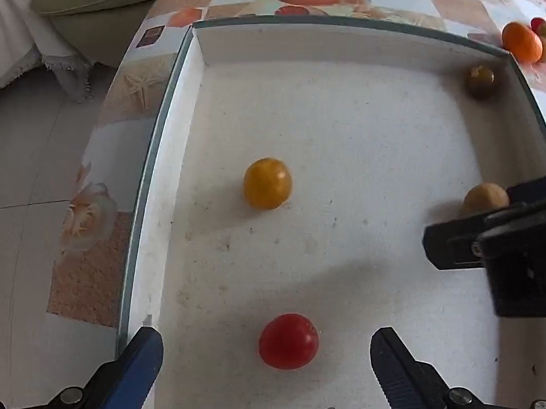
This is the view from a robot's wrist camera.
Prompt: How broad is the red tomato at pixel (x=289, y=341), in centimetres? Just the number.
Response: 2.3

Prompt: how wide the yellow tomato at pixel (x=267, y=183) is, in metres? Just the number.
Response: 0.022

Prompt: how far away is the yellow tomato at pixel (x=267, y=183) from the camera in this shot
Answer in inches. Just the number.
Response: 5.3

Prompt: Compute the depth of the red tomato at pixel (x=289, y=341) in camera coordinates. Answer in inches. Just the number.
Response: 4.6

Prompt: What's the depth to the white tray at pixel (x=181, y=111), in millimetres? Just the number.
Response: 155

